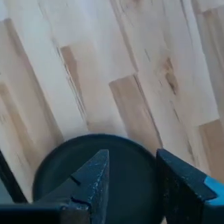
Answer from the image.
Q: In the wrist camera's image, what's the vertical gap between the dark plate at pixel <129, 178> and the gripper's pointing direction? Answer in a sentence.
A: Shift 132 millimeters down to line up.
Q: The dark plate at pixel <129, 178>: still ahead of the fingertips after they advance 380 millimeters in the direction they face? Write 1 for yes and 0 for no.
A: 0
